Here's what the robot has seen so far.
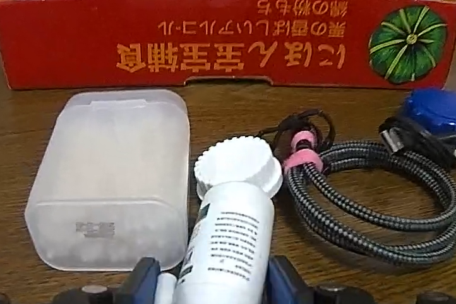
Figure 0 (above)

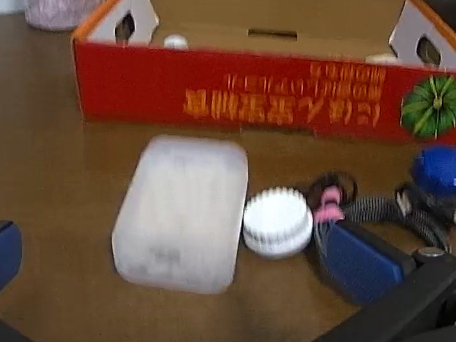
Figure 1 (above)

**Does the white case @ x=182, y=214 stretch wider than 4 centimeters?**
Yep.

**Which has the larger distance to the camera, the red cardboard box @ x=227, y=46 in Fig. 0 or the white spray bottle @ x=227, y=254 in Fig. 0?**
Of the red cardboard box @ x=227, y=46 in Fig. 0 and the white spray bottle @ x=227, y=254 in Fig. 0, the more distant from the viewpoint is the red cardboard box.

